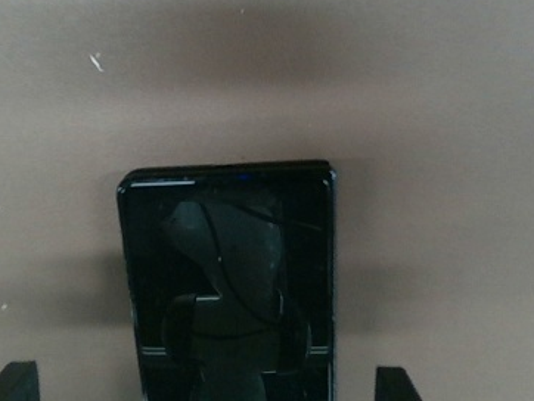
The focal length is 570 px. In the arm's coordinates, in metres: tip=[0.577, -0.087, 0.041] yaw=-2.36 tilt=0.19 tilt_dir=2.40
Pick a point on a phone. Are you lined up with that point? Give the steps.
Phone: pixel (227, 243)
Spot straight below the gripper: (216, 314)
Error right in the picture ~ 0.004 m
Error up in the picture ~ 0.025 m
Picture right, in the arm's axes = (cos(yaw), sin(yaw)) = (cos(-2.36), sin(-2.36)) = (-0.710, -0.704)
Picture up, in the arm's axes = (-sin(yaw), cos(yaw)) = (0.704, -0.710)
Move = error right * picture right + error up * picture up = 0.004 * (-0.710, -0.704) + 0.025 * (0.704, -0.710) = (0.015, -0.021) m
Goal = tip + move = (0.577, -0.087) + (0.015, -0.021) = (0.592, -0.108) m
Distance to move = sqrt(0.015**2 + (-0.021)**2) = 0.026 m
Lined up (within 0.02 m)? 0.026 >= 0.02, so no
